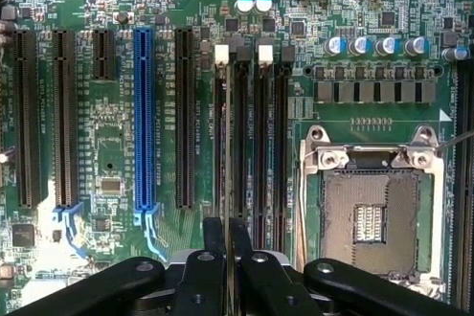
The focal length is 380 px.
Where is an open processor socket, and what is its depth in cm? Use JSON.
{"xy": [371, 211], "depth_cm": 19.4}
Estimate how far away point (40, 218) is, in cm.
20.0
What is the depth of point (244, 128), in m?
0.193
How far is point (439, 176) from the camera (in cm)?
19.2
